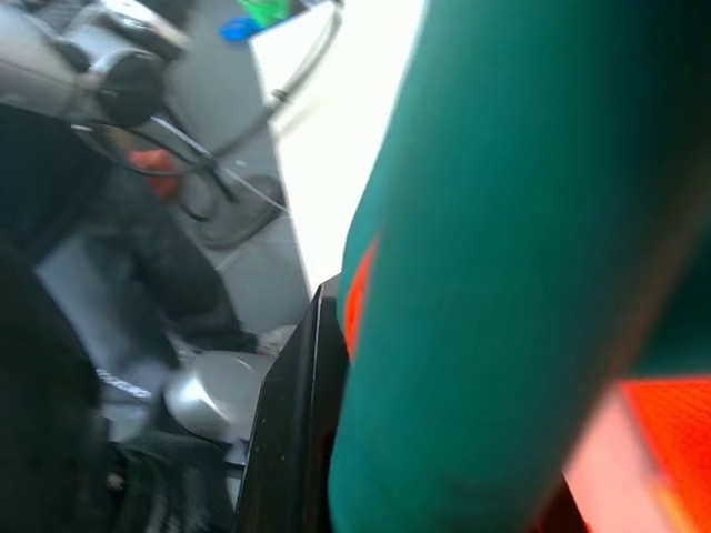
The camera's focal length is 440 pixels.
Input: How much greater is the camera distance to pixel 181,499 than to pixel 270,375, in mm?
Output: 224
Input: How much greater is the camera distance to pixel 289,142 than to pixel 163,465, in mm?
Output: 82
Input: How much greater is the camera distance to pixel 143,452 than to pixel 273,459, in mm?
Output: 249
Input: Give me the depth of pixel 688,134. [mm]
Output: 45
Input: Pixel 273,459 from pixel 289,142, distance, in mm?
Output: 360
